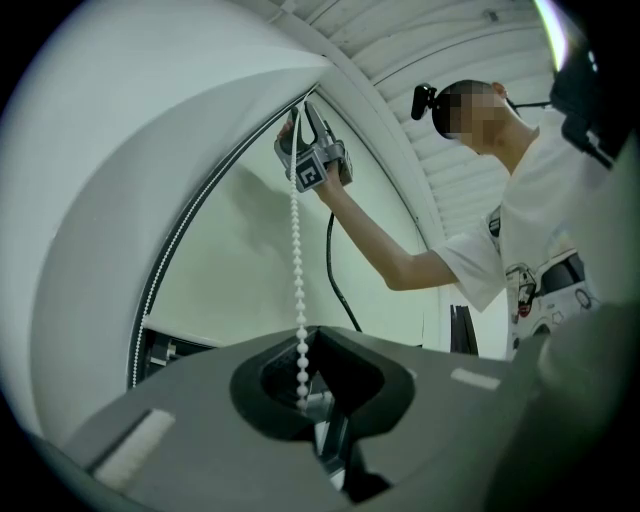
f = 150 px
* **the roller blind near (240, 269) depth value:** 280 millimetres
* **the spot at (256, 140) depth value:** 366 millimetres
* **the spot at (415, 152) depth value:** 1190 millimetres
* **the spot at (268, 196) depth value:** 359 millimetres
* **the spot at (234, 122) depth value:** 323 millimetres
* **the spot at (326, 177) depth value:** 245 millimetres
